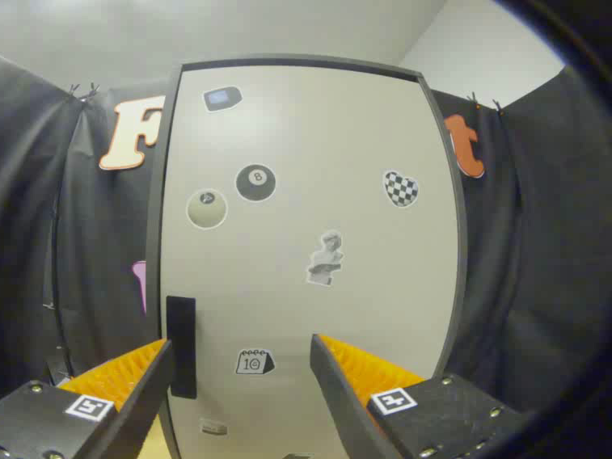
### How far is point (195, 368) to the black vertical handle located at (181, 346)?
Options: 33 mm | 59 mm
33 mm

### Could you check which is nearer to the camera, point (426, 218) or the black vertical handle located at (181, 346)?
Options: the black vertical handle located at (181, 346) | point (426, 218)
the black vertical handle located at (181, 346)

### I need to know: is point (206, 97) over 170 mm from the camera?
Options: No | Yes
Yes

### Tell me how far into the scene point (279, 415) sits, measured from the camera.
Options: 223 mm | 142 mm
223 mm

